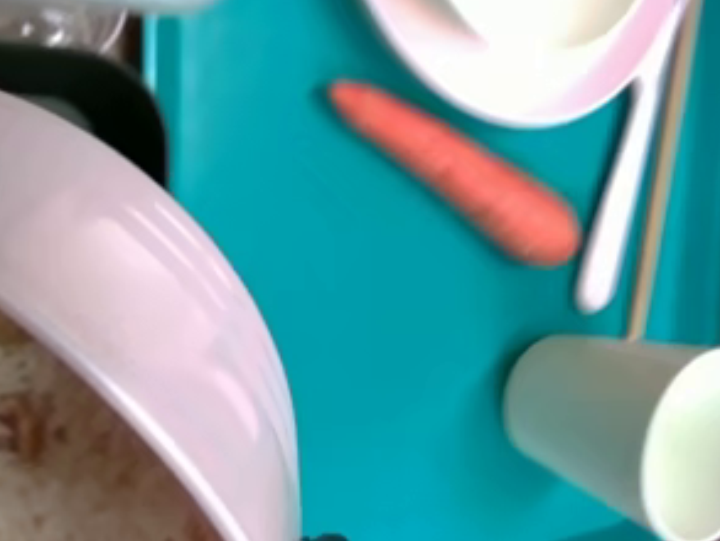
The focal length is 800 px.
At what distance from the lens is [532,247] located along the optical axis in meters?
0.33

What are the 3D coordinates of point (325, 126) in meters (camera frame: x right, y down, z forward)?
(-0.013, -0.053, 0.299)

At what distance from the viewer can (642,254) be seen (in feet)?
1.32

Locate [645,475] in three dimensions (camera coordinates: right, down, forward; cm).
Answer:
(10.1, 7.3, 29.1)

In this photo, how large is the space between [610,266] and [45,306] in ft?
1.14

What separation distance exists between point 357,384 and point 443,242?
0.227 feet

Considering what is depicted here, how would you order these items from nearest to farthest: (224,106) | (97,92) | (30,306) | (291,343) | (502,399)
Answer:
(30,306)
(97,92)
(224,106)
(291,343)
(502,399)

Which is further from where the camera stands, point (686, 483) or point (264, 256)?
point (686, 483)

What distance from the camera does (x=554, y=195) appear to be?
33.6 cm

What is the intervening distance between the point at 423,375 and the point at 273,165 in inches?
4.41

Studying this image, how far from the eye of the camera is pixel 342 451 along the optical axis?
1.052 ft

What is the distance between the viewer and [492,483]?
1.208 ft

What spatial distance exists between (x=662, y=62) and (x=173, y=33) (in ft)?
0.79

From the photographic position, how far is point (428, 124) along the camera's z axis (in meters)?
0.30

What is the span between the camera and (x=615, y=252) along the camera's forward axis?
0.38 m

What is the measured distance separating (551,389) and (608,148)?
0.395ft

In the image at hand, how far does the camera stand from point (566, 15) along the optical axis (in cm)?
30.7

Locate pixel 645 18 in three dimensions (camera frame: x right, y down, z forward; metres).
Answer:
(0.124, -0.111, 0.362)

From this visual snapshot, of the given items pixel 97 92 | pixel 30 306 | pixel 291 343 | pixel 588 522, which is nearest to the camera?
pixel 30 306

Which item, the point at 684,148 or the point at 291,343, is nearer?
the point at 291,343

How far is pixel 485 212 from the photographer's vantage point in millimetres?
320

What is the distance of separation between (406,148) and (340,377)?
0.09m

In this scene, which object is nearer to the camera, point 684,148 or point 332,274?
point 332,274
